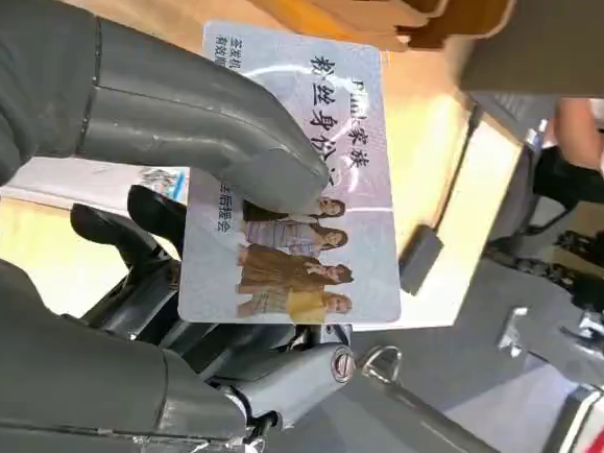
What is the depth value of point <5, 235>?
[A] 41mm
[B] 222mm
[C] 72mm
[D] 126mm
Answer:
[B]
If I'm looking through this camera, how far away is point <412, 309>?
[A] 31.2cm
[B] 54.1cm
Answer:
[B]
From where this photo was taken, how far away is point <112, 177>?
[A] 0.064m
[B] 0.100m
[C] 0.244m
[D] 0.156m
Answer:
[C]
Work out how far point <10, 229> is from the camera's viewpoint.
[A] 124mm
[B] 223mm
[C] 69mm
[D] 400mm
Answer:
[B]
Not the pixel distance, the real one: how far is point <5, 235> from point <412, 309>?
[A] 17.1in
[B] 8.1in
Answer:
[A]
